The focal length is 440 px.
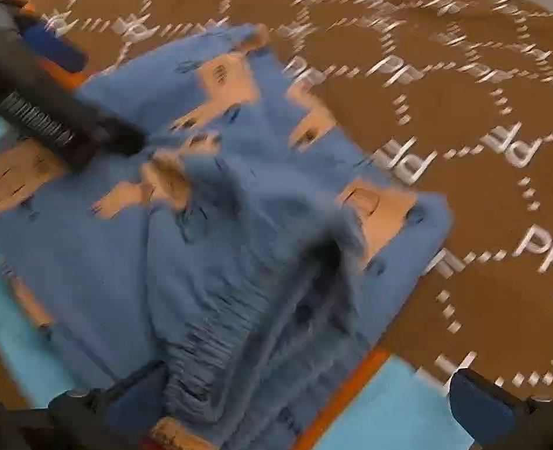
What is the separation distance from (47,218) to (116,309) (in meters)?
0.059

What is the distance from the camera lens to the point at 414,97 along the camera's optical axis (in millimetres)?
277

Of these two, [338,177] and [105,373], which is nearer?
[105,373]

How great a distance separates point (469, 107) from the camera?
265mm

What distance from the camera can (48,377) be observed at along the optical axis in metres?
0.138

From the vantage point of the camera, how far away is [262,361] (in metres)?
0.146

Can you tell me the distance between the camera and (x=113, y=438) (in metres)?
0.069

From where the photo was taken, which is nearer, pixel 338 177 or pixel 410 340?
pixel 410 340

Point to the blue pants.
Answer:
(213, 214)

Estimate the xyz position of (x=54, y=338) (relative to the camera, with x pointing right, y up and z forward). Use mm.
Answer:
(-85, -41, 147)

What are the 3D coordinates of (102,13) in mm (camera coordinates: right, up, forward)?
(-151, 183, 323)

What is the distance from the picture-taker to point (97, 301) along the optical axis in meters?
0.159

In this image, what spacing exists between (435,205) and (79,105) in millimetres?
174

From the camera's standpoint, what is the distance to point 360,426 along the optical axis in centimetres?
13.7

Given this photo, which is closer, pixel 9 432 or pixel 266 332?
pixel 9 432

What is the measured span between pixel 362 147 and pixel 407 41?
0.394 feet

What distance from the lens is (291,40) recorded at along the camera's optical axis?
322 millimetres

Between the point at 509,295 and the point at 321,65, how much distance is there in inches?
7.87
